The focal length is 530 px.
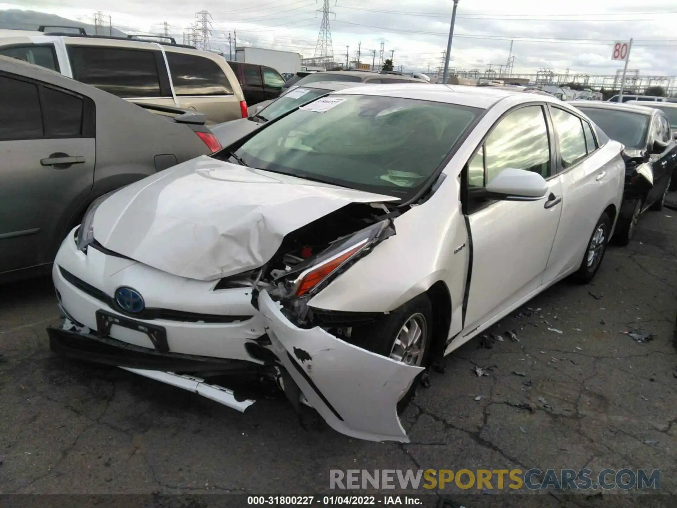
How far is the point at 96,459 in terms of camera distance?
7.68 ft

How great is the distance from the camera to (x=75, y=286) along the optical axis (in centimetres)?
261

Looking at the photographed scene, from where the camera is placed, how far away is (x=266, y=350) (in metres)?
2.29

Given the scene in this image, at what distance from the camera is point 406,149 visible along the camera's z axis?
3.15 meters

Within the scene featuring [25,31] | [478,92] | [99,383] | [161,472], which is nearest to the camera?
[161,472]

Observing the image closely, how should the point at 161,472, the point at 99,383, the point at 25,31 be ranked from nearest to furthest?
1. the point at 161,472
2. the point at 99,383
3. the point at 25,31

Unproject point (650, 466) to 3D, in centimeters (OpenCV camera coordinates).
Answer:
(153, 105, 260)

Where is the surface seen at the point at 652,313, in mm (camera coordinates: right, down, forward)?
(2654, 500, 4484)

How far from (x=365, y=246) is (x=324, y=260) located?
0.19m

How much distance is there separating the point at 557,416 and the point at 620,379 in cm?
75

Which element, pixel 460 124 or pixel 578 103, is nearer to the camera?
pixel 460 124

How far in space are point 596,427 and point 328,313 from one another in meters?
1.76

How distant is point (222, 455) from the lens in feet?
7.98

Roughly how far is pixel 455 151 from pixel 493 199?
0.35 metres

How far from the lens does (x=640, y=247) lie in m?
6.47

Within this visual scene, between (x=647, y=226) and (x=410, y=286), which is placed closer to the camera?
(x=410, y=286)

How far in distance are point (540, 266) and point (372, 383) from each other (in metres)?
2.08

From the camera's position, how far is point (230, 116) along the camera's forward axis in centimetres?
809

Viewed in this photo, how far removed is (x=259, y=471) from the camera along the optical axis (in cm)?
236

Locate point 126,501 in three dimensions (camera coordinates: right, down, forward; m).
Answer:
(-0.86, 1.00, 2.15)

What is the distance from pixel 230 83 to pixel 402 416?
6.68 metres

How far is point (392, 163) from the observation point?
3096 millimetres

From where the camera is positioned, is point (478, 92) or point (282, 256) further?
point (478, 92)
